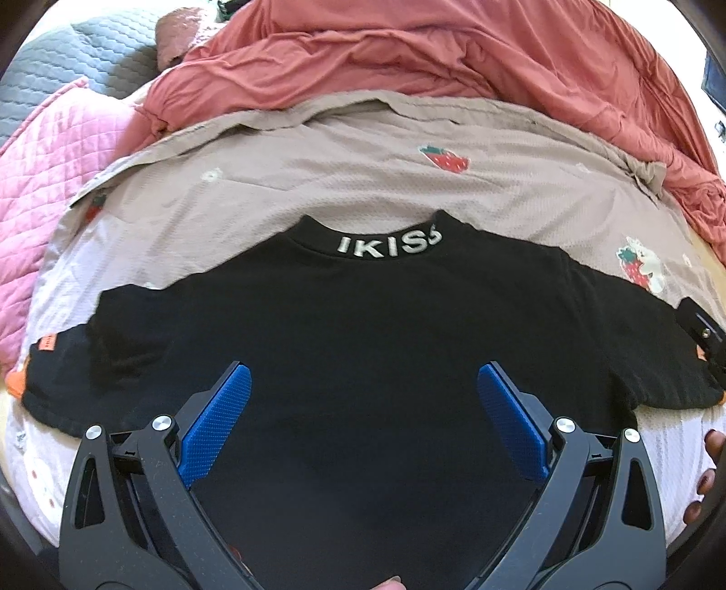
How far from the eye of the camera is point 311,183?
28.9cm

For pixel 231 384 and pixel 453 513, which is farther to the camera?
pixel 453 513

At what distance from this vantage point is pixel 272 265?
0.225 metres

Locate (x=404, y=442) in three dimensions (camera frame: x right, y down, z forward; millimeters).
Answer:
(26, 94, 152)

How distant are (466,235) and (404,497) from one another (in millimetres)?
216

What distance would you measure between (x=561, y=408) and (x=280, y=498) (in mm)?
200

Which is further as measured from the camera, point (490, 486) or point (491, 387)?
point (490, 486)

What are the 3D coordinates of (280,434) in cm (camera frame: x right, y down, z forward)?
(-5.2, 9.1, 15.3)

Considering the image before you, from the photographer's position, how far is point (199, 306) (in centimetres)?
20.5

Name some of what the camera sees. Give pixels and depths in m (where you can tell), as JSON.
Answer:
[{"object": "black T-shirt", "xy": [363, 327], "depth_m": 0.195}, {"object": "rumpled red duvet", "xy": [431, 59], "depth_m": 0.357}, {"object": "beige strawberry-print sheet", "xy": [317, 181], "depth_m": 0.291}, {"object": "pink quilted blanket", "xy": [54, 172]}]

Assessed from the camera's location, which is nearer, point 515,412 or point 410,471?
point 515,412

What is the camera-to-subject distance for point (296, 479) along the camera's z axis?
137mm

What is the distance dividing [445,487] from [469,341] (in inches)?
4.03

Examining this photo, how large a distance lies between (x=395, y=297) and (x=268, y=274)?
104mm

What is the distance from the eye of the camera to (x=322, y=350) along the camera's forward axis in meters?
0.186

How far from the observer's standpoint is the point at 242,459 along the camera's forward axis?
14.1 cm

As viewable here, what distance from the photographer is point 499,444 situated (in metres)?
0.146

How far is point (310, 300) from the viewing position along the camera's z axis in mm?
207
